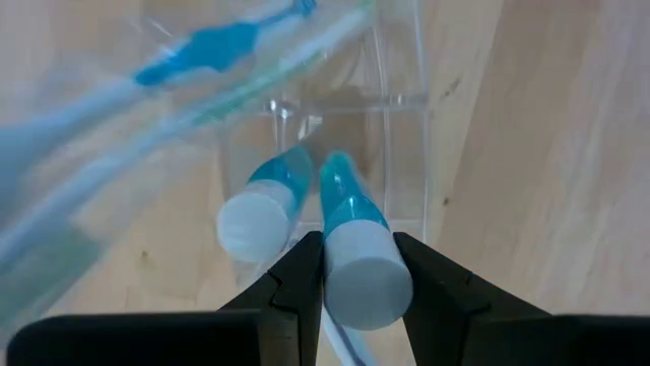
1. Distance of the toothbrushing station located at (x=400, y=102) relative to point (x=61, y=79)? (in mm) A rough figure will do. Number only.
186
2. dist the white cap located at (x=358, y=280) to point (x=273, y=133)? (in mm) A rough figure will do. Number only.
121
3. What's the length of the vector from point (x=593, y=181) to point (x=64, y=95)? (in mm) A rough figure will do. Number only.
299
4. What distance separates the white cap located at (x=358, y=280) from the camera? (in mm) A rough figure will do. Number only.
79
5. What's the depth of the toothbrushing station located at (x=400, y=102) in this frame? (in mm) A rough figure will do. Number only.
175
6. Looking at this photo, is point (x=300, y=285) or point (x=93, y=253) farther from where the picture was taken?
point (x=93, y=253)
